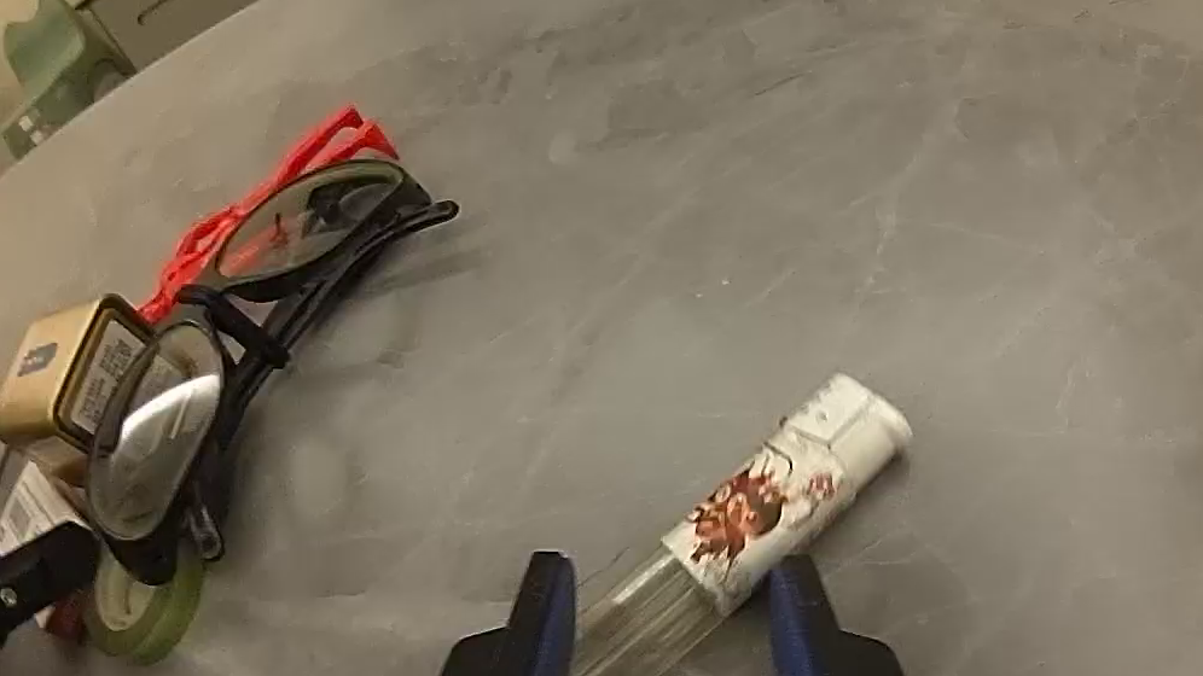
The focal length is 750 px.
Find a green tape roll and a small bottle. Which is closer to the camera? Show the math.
Green tape roll: pixel (133, 622), depth ≈ 15.2 cm
Small bottle: pixel (663, 595), depth ≈ 12.7 cm
Depths: 12.7 < 15.2
Closer to the camera: small bottle
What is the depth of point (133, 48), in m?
1.284
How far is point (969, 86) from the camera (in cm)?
18.4
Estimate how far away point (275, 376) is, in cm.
19.6
